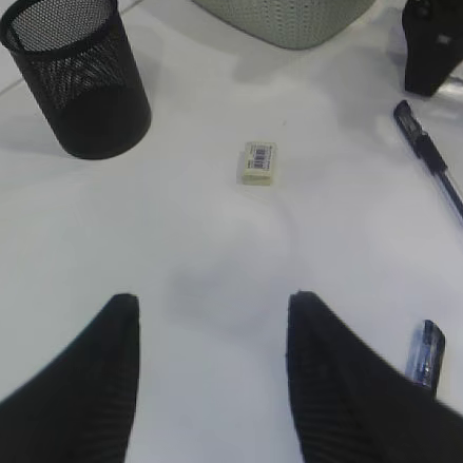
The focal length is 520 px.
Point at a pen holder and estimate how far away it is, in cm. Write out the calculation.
Pixel: (75, 68)
Opposite edges: (33, 97), (128, 42)
Span in the image = sqrt((128 - 33)**2 + (97 - 42)**2) = 110 px
Actual span ~ 7.8 cm
Depth = focal length * actual span / span in the image = 520 * 7.8 / 110 = 36.9 cm
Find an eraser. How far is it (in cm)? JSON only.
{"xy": [257, 162], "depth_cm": 36.9}
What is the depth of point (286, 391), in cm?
28.3
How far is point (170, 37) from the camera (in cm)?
49.0
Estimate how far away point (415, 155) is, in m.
0.367
